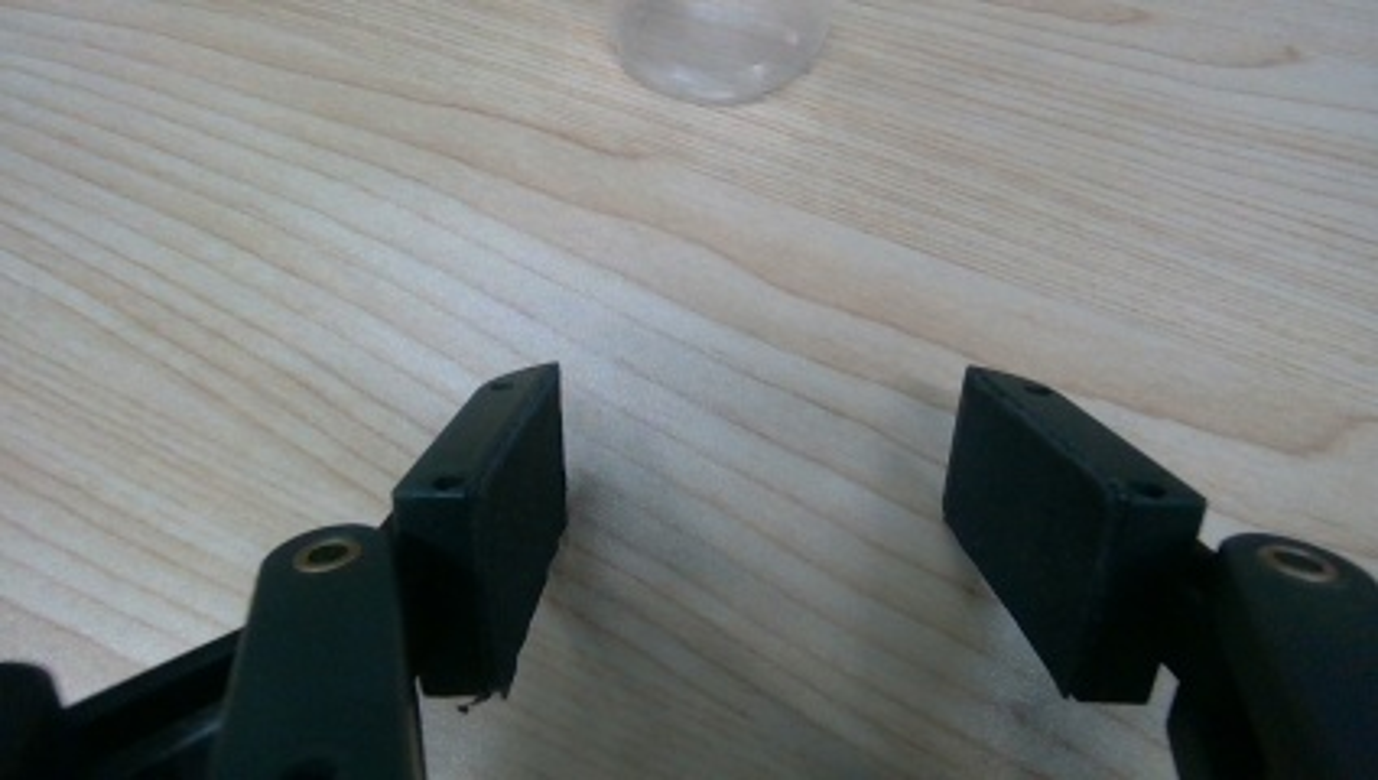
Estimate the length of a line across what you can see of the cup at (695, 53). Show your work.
Physical size ≈ 4.6 cm
Edge pixels: (615, 53), (817, 53)
Apparent size = 817 − 615 = 202 px
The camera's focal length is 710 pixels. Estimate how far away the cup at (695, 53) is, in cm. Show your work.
Distance from the camera = focal length × physical size / apparent size = 710 × 4.6 / 202 = 16.2 cm
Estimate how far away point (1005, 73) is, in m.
0.159
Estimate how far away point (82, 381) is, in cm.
11.9
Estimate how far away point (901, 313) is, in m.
0.126
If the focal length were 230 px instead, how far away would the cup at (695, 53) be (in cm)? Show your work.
Distance from the camera = focal length × physical size / apparent size = 230 × 4.6 / 202 = 5.2 cm
